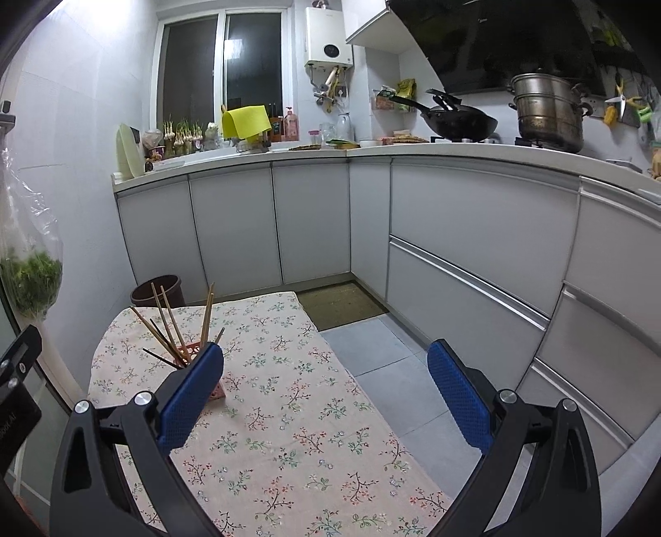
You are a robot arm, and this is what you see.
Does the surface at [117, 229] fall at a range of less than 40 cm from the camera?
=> No.
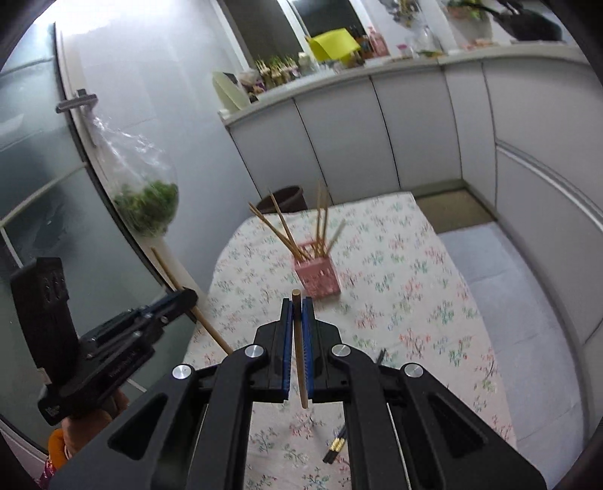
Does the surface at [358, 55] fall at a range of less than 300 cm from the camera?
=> Yes.
